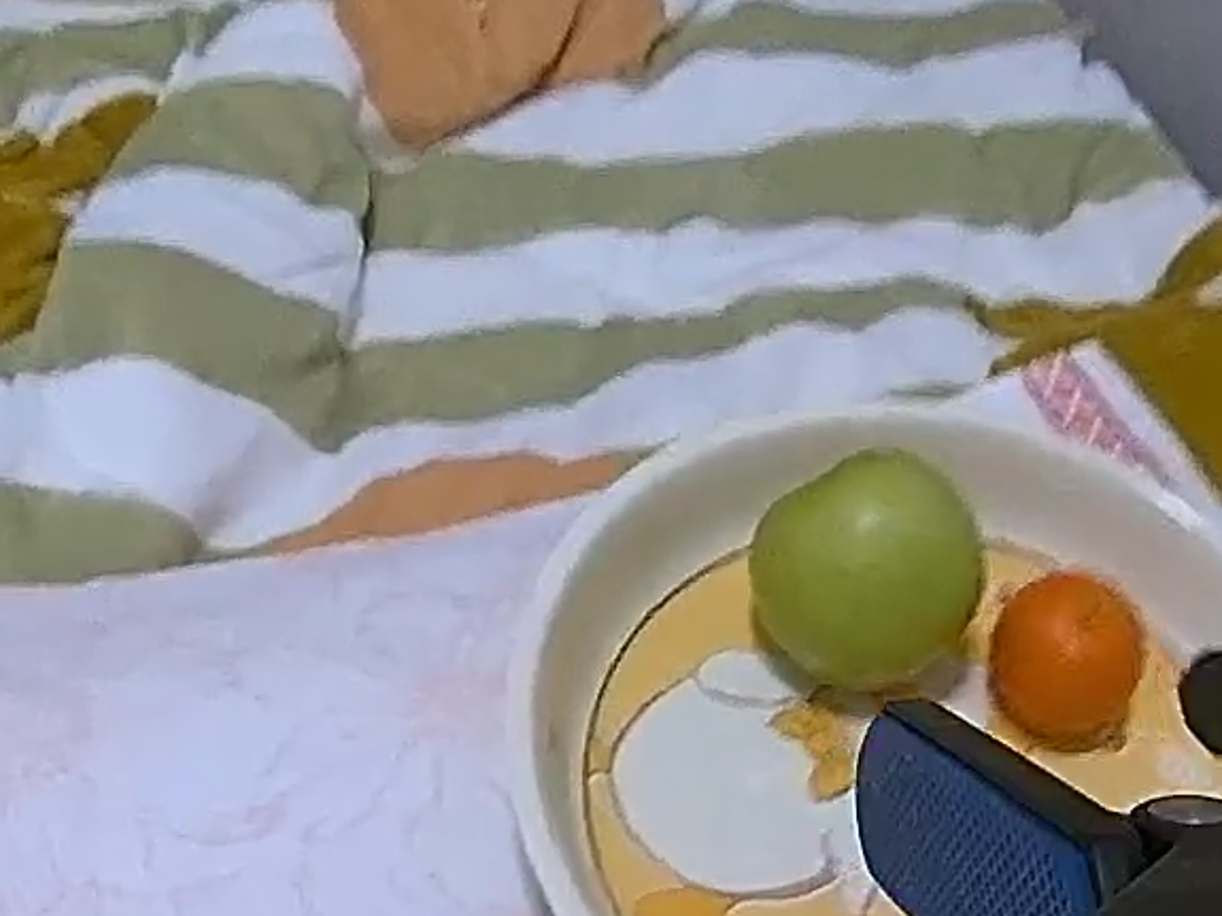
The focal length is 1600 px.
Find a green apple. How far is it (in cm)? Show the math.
Position in the image: (863, 566)
Edge pixels: (765, 634), (972, 513)
Span in the image = sqrt((972 - 765)**2 + (634 - 513)**2) = 240 px
True span ~ 5.4 cm
Distance from the camera = focal length * true span / span in the image = 1600 * 5.4 / 240 = 36.0 cm
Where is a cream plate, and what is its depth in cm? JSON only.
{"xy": [687, 787], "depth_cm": 33.6}
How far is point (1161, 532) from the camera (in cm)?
36.4
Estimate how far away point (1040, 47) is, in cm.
90.6
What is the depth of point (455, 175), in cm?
83.5
